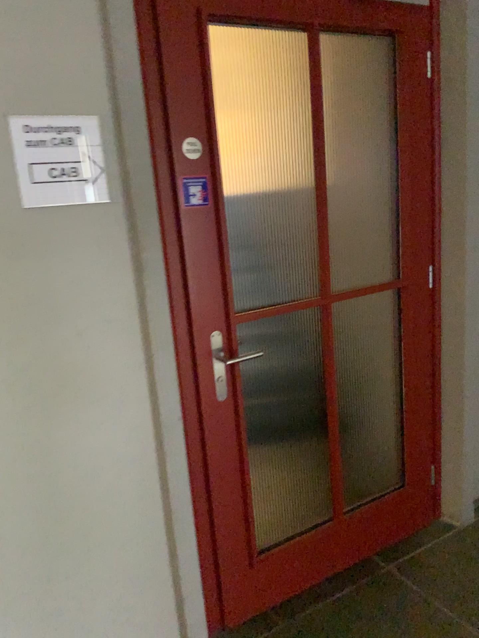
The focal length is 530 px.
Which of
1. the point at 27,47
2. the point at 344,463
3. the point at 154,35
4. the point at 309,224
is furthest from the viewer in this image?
the point at 344,463

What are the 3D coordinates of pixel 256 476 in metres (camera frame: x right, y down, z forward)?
(0.06, 0.57, 1.83)

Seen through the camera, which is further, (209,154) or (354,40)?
(354,40)

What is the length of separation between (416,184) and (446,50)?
1.59ft

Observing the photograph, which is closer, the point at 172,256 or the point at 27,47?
the point at 27,47

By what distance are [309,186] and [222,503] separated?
110 centimetres

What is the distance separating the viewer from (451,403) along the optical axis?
2.23m

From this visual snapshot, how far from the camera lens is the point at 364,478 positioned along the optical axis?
2.59m

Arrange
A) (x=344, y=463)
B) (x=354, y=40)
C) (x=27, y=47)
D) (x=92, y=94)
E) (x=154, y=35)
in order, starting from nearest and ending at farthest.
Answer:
(x=27, y=47) → (x=92, y=94) → (x=154, y=35) → (x=354, y=40) → (x=344, y=463)

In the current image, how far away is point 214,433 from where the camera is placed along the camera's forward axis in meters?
1.72

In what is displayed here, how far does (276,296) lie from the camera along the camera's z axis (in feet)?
5.81

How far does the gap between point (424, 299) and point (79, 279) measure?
138 cm

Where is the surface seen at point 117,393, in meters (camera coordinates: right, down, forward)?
(-0.34, 0.23, 1.47)

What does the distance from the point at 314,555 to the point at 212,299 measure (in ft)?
3.62

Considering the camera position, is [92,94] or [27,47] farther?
[92,94]

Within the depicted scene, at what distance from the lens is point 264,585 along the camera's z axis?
6.23 feet

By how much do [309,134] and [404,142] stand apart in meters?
0.41

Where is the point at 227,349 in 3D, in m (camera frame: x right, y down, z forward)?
(-0.04, 0.12, 1.66)

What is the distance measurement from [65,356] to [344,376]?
4.97 ft

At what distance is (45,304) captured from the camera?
134 cm

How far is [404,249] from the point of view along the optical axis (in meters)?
2.05

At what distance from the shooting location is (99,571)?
1.52m

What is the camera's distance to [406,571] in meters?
2.06
